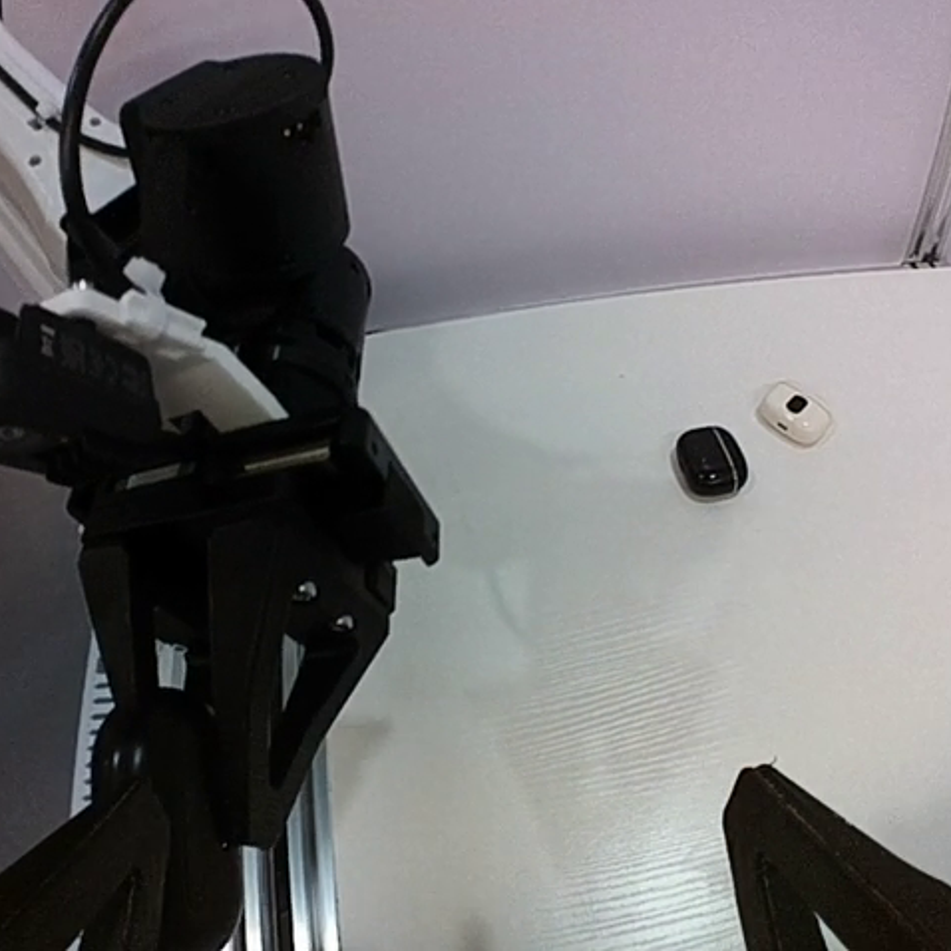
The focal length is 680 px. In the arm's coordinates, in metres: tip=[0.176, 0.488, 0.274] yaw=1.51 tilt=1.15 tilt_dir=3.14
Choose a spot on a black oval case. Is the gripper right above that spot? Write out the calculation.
Black oval case: at (711, 466)
Where the gripper would land: (513, 916)
Gap right in the image ~ 0.152 m
Gap up in the image ~ 0.262 m
Image right, in the arm's axes = (cos(yaw), sin(yaw)) = (cos(1.51), sin(1.51)) = (0.061, 0.998)
Image up, in the arm's axes = (-sin(yaw), cos(yaw)) = (-0.998, 0.061)
Move = gap right * image right + gap up * image up = 0.152 * (0.061, 0.998) + 0.262 * (-0.998, 0.061) = (-0.252, 0.168) m
New position = tip + move = (0.176, 0.488) + (-0.252, 0.168) = (-0.076, 0.656) m
Distance to move = sqrt((-0.252)**2 + 0.168**2) = 0.303 m
Lined up (within 0.02 m)? 0.303 >= 0.02, so no
